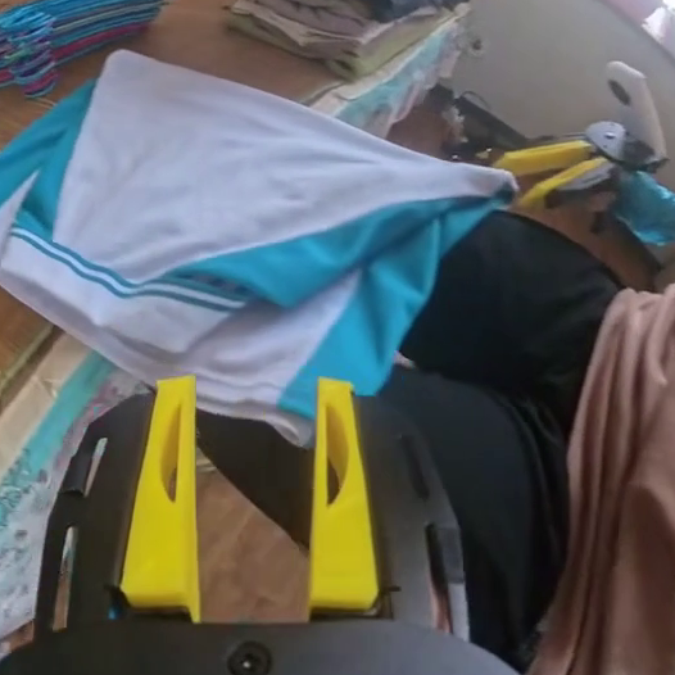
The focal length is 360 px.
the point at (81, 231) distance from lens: 31.2 cm.
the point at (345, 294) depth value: 34.9 cm.
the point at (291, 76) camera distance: 57.7 cm.
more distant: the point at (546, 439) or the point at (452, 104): The point at (452, 104).
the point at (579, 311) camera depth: 34.1 cm.
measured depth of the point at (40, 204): 31.5 cm.
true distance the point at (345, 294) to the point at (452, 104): 181.6 cm.
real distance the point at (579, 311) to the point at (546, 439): 14.0 cm.
